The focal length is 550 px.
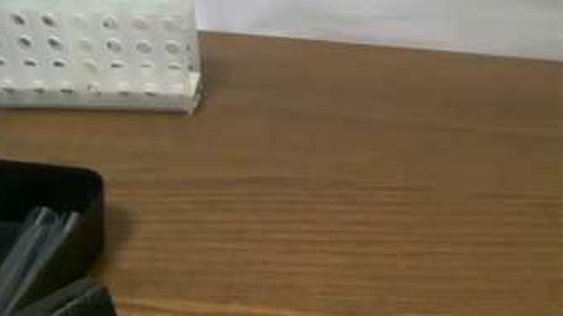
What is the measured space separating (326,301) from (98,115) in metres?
0.274

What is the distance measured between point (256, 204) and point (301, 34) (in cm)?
30.0

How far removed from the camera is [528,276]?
1.049 feet

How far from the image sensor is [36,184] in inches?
14.11

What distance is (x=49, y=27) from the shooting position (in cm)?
45.3

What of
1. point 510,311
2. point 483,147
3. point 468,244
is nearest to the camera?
point 510,311

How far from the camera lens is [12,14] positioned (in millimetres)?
450

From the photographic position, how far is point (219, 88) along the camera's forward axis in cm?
52.8

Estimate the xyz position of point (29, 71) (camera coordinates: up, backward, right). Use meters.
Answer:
(0.069, -0.478, -0.196)

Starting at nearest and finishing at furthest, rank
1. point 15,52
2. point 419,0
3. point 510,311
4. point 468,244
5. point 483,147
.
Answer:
point 510,311 → point 468,244 → point 483,147 → point 15,52 → point 419,0

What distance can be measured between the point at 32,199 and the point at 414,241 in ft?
0.774

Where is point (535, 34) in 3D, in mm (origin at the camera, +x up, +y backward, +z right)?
(139, -578, 285)

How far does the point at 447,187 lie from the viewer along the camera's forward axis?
39.7 centimetres

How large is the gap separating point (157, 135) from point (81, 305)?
1.215ft

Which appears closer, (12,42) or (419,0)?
(12,42)

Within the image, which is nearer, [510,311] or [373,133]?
[510,311]

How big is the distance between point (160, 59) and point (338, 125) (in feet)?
0.502

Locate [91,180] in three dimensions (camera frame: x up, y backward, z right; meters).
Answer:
(-0.013, -0.346, -0.108)

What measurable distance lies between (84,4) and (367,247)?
0.282m

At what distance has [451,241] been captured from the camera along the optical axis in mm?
349

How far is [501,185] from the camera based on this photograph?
395mm

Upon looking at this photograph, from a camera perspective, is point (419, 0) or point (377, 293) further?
point (419, 0)

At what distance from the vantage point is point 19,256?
0.341 metres
